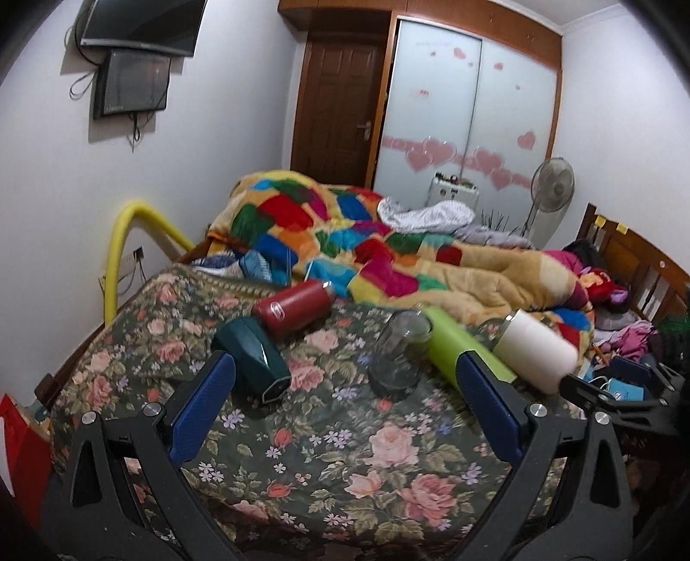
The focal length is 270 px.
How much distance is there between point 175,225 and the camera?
1.315 meters

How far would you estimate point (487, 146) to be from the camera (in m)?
1.772

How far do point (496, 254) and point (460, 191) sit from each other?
1166 millimetres

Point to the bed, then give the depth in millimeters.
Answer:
(302, 453), 230 millimeters

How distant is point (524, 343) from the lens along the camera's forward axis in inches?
11.97

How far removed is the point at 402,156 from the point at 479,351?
2036 millimetres

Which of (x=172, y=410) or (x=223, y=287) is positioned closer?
(x=172, y=410)

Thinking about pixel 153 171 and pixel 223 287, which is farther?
pixel 153 171

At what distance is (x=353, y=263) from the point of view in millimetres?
755

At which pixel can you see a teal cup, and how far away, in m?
(255, 358), 0.259 m

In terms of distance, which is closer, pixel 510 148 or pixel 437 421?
pixel 437 421

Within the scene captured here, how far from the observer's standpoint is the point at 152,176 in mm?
1014

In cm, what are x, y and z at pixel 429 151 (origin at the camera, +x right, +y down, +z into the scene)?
(68.6, -103.6, 192.2)

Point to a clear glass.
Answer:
(399, 352)

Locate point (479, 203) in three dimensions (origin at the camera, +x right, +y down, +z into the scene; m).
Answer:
(1.150, -0.639, 2.013)

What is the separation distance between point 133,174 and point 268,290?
1011 mm

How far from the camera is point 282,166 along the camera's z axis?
9.133ft

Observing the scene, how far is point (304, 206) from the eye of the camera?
84.3 centimetres

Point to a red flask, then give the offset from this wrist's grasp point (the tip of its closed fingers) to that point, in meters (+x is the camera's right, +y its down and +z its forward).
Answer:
(293,309), offset (-0.069, 0.007, 0.221)

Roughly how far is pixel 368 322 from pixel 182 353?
0.991 ft

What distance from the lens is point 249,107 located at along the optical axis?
1728 millimetres
